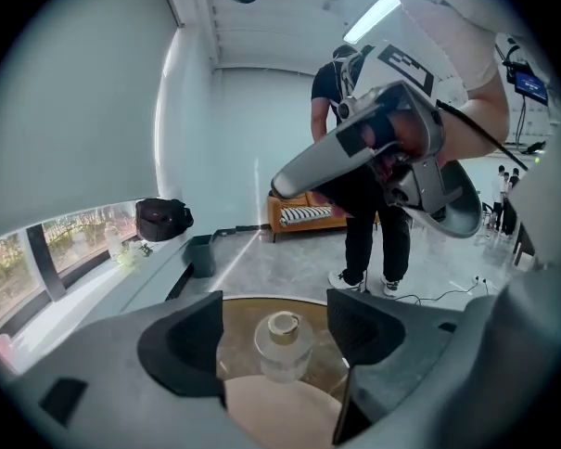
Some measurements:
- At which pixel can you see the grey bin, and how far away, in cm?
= (202, 255), 99.4 centimeters
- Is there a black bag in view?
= yes
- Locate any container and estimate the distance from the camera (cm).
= (280, 340), 12.0 centimeters
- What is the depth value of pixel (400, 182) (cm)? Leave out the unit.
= 10.2
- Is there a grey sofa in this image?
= no
